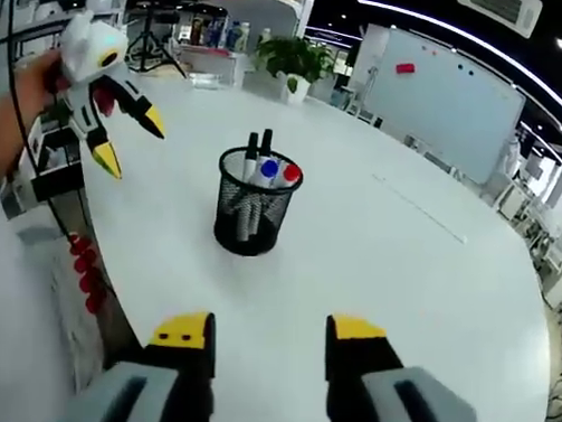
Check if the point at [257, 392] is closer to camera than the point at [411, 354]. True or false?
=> true
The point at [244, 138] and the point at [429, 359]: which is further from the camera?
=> the point at [244, 138]
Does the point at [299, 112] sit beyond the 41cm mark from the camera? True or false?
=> true
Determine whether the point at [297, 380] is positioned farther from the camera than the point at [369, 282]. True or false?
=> false
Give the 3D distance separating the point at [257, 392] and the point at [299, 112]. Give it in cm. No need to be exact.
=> about 89cm
